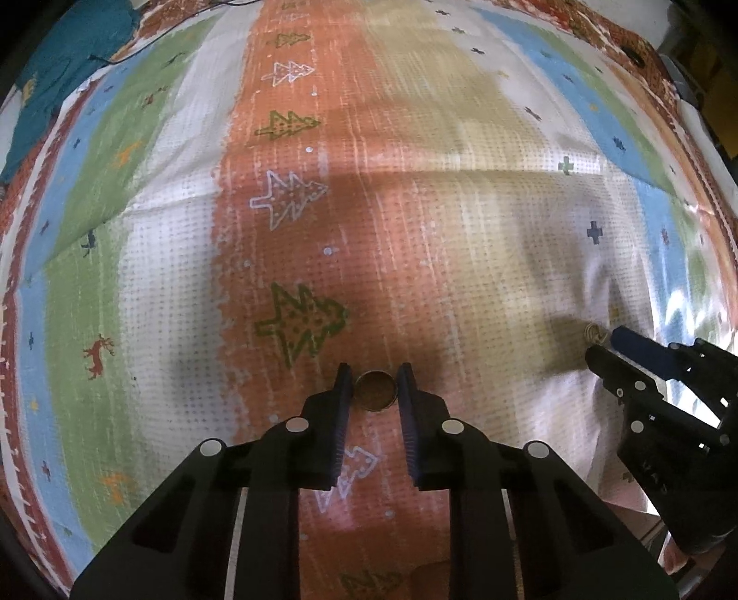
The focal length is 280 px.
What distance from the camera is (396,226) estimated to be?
137mm

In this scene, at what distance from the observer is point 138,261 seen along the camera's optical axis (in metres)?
0.118

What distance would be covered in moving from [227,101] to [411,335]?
0.695 ft

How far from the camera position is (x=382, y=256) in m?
0.134

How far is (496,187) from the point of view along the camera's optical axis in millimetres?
147

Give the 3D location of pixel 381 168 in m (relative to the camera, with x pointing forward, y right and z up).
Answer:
(0.144, 0.004, 0.075)

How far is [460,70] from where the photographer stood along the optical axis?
0.577ft

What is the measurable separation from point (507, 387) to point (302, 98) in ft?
0.728

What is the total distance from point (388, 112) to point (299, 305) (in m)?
0.137

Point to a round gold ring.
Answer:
(376, 391)

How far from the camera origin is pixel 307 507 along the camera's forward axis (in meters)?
0.101

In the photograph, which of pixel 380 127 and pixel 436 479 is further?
pixel 380 127

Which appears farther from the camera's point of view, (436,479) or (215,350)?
(215,350)

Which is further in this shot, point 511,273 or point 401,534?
point 511,273

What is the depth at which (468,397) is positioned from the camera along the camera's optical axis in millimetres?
124

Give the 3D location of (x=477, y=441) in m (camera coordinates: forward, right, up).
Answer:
(0.067, 0.028, -0.037)

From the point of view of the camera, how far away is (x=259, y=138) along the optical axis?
0.145 metres

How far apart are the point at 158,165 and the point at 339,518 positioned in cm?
23.5
